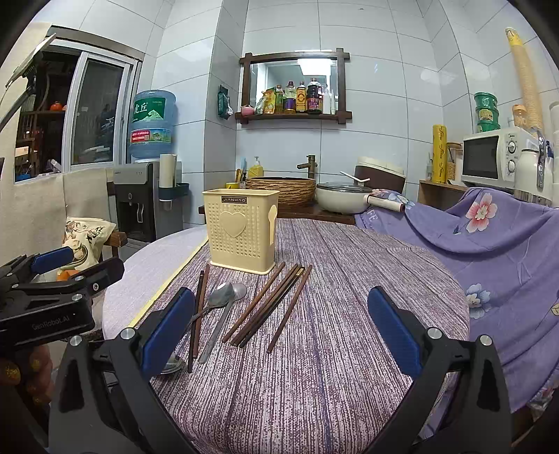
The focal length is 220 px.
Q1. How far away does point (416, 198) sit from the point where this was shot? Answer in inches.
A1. 48.5 inches.

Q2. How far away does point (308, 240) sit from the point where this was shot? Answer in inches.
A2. 24.0 inches.

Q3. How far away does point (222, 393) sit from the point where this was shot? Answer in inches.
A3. 6.2 inches.

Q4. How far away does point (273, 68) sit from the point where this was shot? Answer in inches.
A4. 49.0 inches.

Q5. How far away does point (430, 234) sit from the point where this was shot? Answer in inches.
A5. 27.0 inches.

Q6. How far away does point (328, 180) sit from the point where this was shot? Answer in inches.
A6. 53.2 inches.

